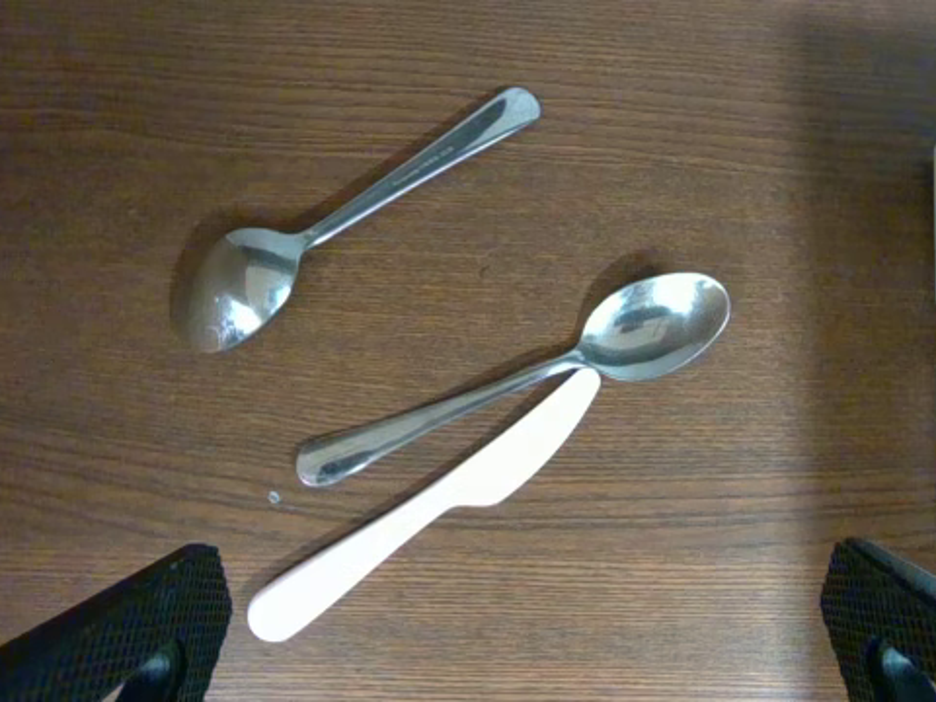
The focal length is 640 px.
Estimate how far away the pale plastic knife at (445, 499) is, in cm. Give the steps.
Physical size ≈ 17.1 cm
Edge pixels: (253, 632), (591, 400)
Size in the image = √((591 − 253)² + (632 − 400)²) = 410 px
Depth = focal length × physical size / size in the image = 640 × 17.1 / 410 = 26.7 cm
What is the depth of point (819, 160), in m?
0.295
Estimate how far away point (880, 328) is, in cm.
28.7
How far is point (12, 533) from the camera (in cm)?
26.3
